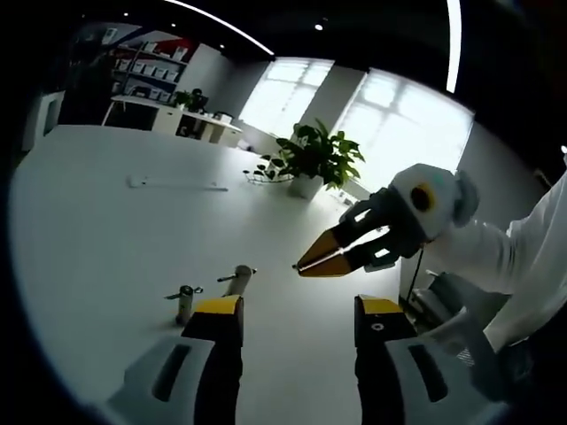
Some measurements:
Question: Need to know the nearer one: point <330, 199> or point <200, 154>.
A: point <200, 154>
B: point <330, 199>
Answer: A: point <200, 154>

Question: Distance between the potted plant at <318, 158> and point <236, 71> please
A: 1.36 meters
B: 2.64 meters
C: 0.70 meters
D: 5.13 meters
Answer: D: 5.13 meters

Question: How far is it from point <375, 182> over to point <200, 154>?
A: 1.09 meters
B: 4.29 meters
C: 8.52 meters
D: 2.16 meters
Answer: D: 2.16 meters

